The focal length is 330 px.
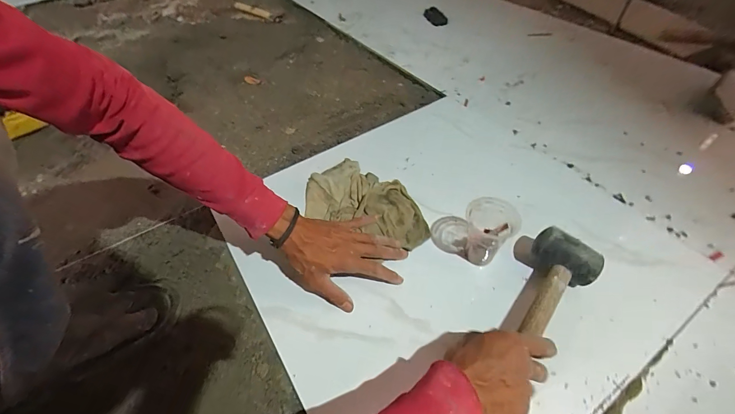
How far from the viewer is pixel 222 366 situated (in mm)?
447

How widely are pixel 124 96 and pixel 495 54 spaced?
89.8cm

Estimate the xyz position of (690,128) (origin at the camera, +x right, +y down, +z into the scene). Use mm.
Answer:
(646, -157, 666)

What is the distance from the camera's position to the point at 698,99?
728 millimetres

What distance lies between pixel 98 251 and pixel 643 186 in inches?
37.94

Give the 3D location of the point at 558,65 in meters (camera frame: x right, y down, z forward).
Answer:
(0.513, -0.380, 0.892)

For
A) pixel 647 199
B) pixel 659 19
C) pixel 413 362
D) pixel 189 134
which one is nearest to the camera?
pixel 189 134

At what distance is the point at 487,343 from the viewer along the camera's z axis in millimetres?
355

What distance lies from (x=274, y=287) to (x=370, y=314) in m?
0.154

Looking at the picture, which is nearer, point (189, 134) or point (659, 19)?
point (189, 134)

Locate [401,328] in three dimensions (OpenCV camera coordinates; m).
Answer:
(0.046, 0.167, 0.458)

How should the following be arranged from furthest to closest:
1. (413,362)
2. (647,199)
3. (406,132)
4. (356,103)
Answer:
(356,103) → (406,132) → (647,199) → (413,362)

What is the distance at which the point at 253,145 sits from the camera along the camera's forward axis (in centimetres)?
78.5

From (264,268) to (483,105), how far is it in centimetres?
60.4

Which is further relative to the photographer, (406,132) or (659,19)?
(659,19)

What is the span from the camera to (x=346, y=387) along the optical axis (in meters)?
0.414

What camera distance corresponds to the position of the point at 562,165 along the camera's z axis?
65.2 cm

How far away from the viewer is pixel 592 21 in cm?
102.7

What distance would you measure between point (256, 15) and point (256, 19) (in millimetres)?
19

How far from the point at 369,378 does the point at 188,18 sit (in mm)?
1592

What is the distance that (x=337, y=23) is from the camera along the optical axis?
1180 mm

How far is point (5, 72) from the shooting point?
231 mm
